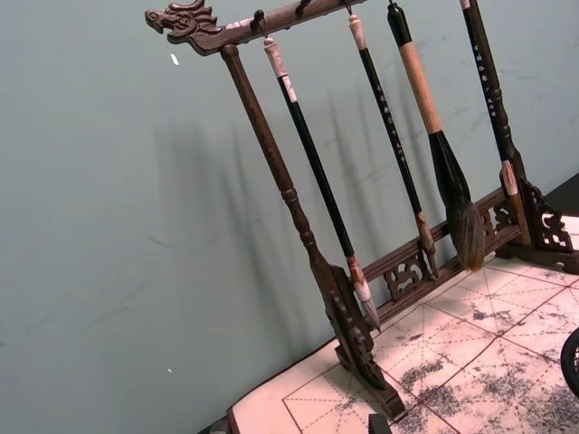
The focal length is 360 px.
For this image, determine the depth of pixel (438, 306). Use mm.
It's roughly 330 mm from the lens.
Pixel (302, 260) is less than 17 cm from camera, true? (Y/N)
N
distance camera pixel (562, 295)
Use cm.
Estimated at 29.9 cm.
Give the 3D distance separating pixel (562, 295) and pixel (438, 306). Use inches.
Roughly 3.9 in in a straight line.
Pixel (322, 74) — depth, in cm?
Depth: 38.2 cm.
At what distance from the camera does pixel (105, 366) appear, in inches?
13.6 in, roughly.
